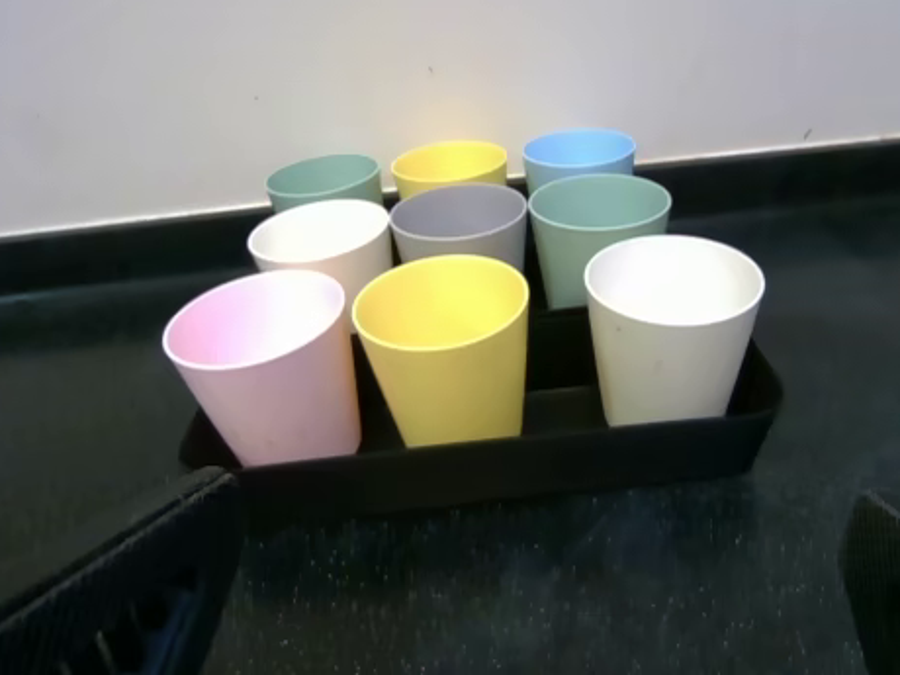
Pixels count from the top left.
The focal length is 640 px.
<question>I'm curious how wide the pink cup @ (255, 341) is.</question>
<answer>7.0cm.</answer>
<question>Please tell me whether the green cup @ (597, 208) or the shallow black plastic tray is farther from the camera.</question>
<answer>The green cup.</answer>
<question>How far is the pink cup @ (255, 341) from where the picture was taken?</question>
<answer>31.1cm.</answer>
